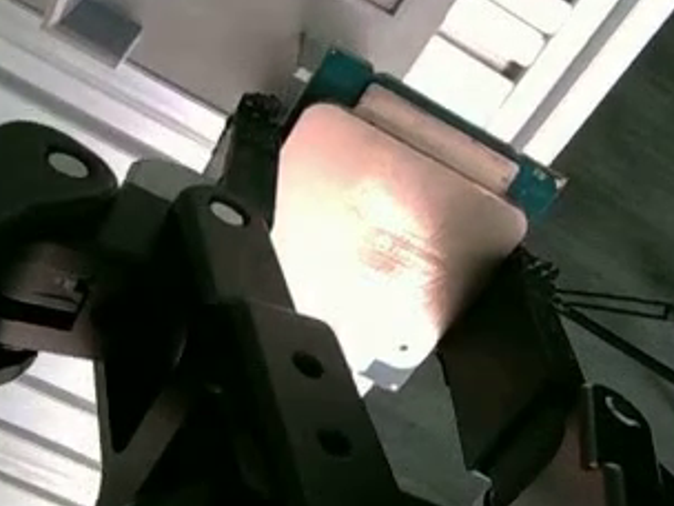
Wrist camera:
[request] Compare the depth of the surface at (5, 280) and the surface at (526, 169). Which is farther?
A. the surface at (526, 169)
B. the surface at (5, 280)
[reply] A.
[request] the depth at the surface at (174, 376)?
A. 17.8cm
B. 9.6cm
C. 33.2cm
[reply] B.
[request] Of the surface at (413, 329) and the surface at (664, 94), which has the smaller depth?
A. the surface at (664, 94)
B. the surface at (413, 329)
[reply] B.
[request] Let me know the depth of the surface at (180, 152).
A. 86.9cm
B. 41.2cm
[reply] B.
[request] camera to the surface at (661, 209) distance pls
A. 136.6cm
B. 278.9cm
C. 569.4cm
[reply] A.
